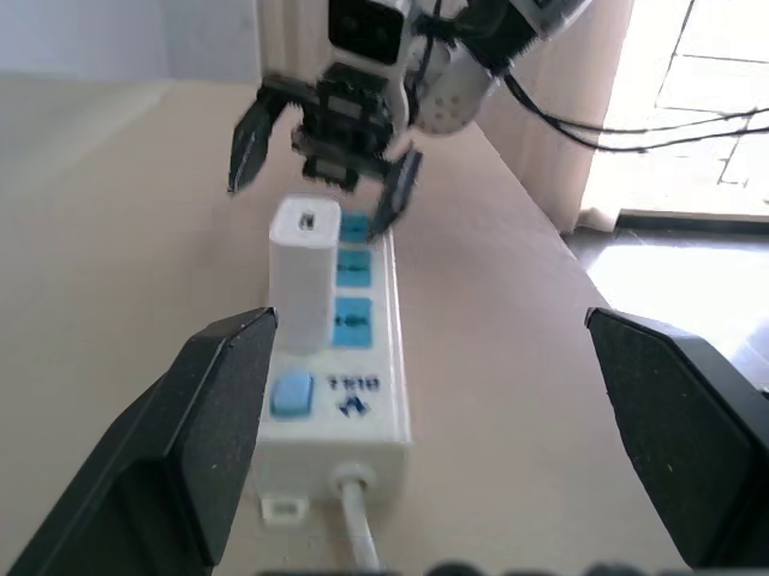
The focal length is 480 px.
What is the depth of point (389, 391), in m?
0.165
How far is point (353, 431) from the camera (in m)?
0.149
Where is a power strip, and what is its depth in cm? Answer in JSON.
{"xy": [334, 426], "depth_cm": 15.1}
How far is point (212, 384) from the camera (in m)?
0.068
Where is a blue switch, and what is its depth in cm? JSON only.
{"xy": [292, 390], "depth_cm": 15.8}
